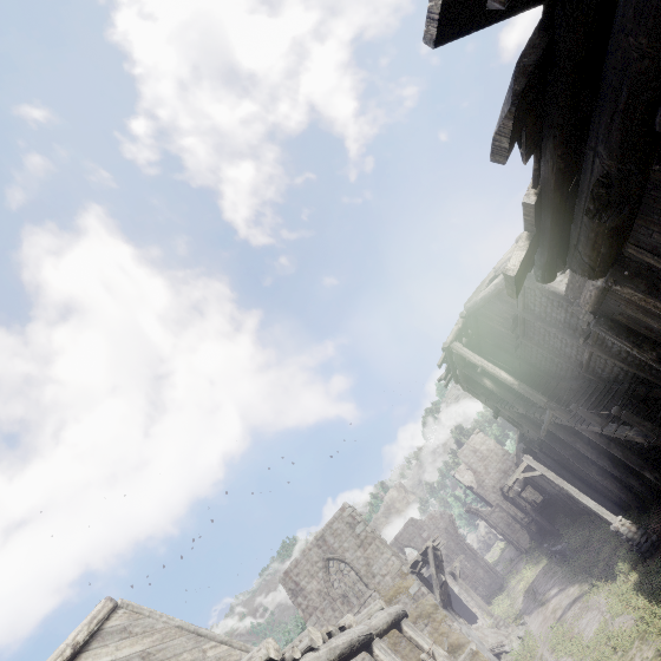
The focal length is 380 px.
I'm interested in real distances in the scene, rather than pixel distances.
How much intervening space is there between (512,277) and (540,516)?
3344cm

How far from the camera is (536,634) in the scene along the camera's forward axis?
694 inches

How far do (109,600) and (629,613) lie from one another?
46.0 feet

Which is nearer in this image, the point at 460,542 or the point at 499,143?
the point at 499,143

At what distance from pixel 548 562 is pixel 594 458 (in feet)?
53.0

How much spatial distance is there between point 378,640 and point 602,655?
650cm

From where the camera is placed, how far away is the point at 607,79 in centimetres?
298

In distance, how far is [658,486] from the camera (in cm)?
1702

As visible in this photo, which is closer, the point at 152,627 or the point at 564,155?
the point at 564,155

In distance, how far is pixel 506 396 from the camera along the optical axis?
19.1m

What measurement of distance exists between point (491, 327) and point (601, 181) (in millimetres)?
16885

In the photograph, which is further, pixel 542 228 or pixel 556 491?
pixel 556 491

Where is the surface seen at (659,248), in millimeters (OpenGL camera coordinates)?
(5670, 1397, -6553)

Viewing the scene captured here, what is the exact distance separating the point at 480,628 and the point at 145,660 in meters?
22.0

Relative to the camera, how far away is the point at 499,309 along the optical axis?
17486 millimetres

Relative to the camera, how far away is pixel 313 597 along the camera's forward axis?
69.6ft

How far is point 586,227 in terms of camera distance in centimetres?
421

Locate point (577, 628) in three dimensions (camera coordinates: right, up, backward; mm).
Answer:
(9261, -11173, -13748)

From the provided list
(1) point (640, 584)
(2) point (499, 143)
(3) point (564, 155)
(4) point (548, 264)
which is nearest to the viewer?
(2) point (499, 143)

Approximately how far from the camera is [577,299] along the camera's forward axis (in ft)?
30.5

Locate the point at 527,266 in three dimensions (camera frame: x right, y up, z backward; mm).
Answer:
(2329, 750, -4494)

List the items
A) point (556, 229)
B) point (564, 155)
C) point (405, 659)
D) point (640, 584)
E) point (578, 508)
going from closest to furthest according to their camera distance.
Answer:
1. point (564, 155)
2. point (556, 229)
3. point (640, 584)
4. point (405, 659)
5. point (578, 508)

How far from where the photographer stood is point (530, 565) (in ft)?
96.7
